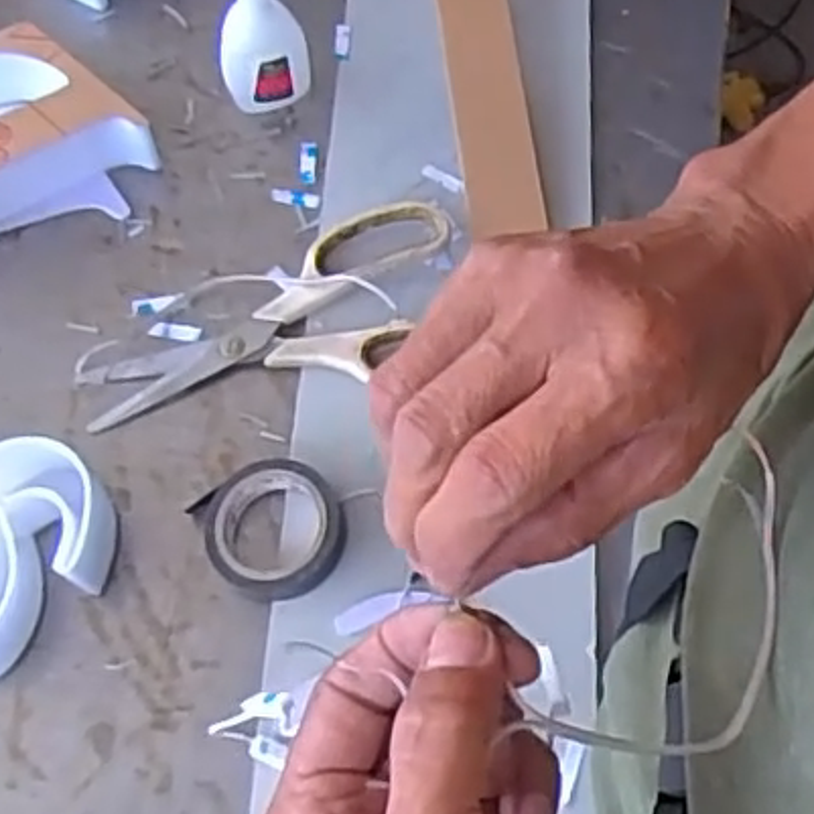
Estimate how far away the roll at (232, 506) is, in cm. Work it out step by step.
Endpoints: (219, 574), (334, 490)
Physical size ≈ 6.2 cm
Size in pixels = √((334 − 219)² + (574 − 490)²) = 142 px
Focal length ≈ 1130 px
Depth = focal length × physical size / size in pixels = 1130 × 6.2 / 142 = 49.3 cm
